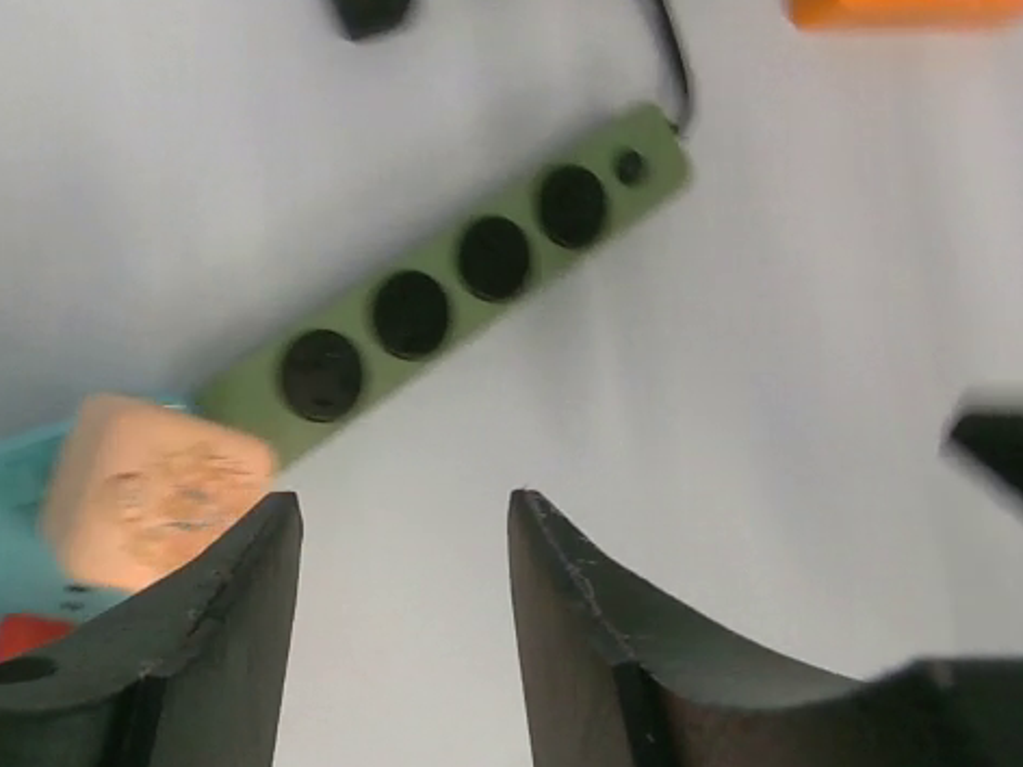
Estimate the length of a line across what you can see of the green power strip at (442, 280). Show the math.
Physical size ≈ 4.2 cm
Endpoints: (420, 246), (476, 330)
Size in pixels = sqrt((476 - 420)^2 + (330 - 246)^2) = 101 px
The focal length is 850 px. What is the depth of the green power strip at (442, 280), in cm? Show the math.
Distance from the camera = focal length * physical size / size in pixels = 850 * 4.2 / 101 = 35.3 cm
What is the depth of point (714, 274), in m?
0.423
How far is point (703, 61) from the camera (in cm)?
42.1
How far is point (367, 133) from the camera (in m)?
0.365
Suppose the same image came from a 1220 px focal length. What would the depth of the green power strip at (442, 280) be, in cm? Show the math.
Distance from the camera = focal length * physical size / size in pixels = 1220 * 4.2 / 101 = 50.7 cm
